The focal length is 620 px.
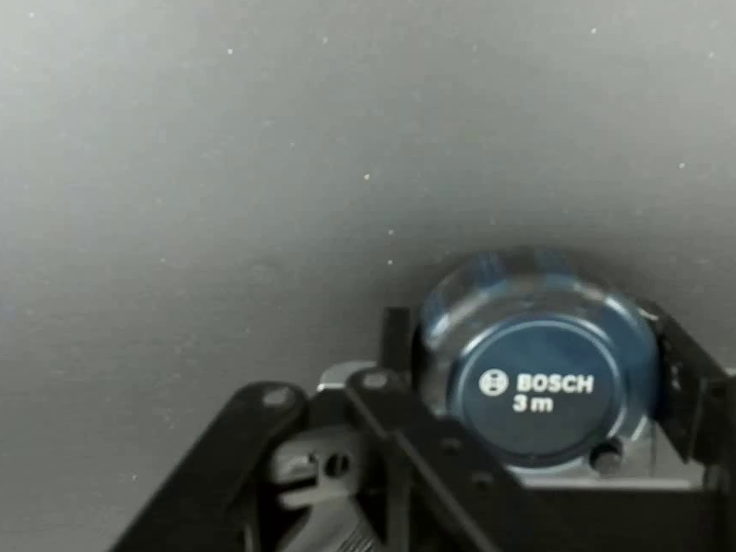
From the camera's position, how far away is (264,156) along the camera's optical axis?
0.556 feet

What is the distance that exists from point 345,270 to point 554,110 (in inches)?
2.77

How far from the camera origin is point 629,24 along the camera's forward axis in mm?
154

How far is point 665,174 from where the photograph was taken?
0.161 m

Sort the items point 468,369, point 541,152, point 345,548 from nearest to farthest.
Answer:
1. point 468,369
2. point 541,152
3. point 345,548

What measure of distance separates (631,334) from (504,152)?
0.189 feet

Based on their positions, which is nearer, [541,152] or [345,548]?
[541,152]

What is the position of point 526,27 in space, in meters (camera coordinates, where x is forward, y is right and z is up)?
(0.156, 0.040, 0.063)

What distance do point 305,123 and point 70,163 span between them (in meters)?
0.065

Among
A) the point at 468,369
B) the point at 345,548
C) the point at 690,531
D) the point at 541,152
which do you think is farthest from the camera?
the point at 345,548

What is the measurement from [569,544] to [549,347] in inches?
2.81

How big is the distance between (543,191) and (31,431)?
0.165 metres

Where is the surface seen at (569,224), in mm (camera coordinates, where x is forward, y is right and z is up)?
(167, 55, 14)

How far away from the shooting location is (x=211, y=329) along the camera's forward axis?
18.2 cm

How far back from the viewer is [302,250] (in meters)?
0.175

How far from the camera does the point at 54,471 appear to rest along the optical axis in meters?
0.197

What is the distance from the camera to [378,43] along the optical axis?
16.0 centimetres

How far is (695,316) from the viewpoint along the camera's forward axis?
170 millimetres

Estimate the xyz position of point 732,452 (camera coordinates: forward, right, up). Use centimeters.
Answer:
(9.2, 5.6, -2.7)

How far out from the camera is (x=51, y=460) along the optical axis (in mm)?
196

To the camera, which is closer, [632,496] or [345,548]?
[632,496]

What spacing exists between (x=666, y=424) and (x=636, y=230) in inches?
2.08

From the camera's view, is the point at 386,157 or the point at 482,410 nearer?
the point at 482,410
